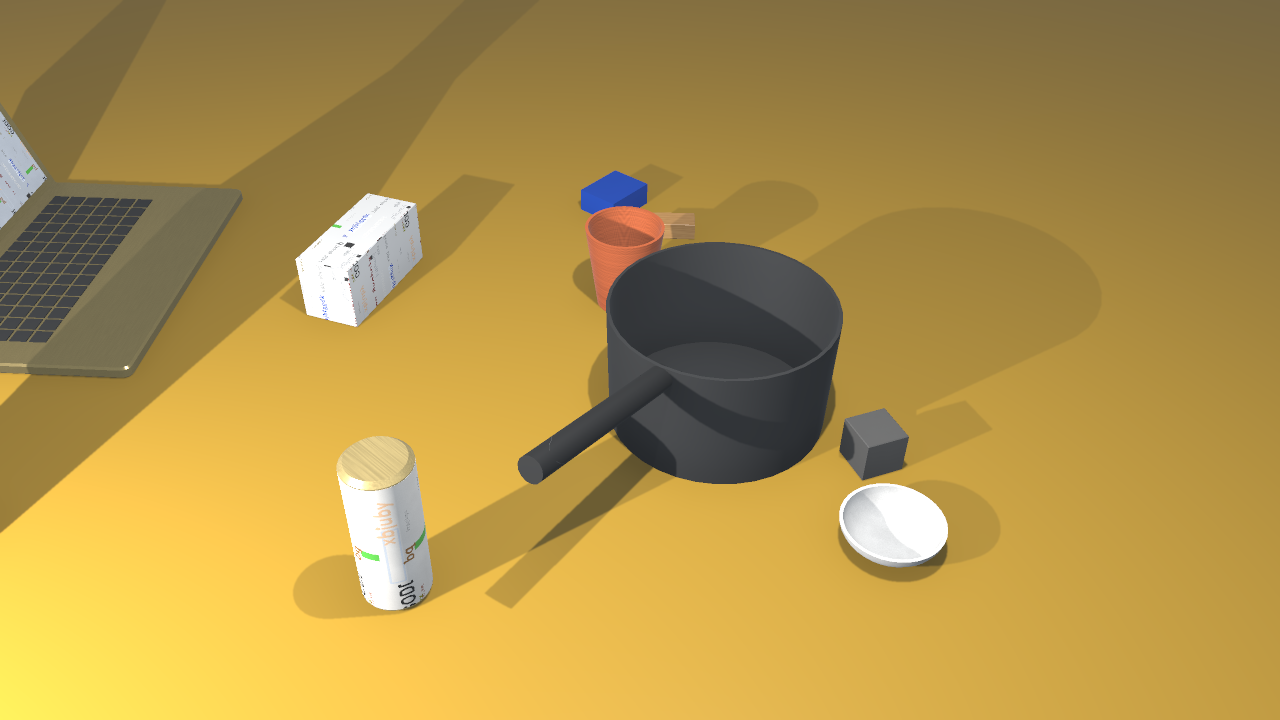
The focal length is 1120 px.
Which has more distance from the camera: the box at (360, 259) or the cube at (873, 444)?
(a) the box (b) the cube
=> (a) the box
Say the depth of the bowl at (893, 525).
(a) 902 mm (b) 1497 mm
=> (a) 902 mm
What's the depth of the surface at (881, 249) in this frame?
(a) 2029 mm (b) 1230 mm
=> (b) 1230 mm
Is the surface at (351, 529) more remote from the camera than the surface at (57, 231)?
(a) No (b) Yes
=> (a) No
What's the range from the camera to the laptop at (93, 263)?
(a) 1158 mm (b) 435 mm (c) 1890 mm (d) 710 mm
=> (a) 1158 mm
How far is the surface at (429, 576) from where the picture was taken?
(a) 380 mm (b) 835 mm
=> (b) 835 mm
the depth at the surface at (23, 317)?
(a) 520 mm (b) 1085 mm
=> (b) 1085 mm
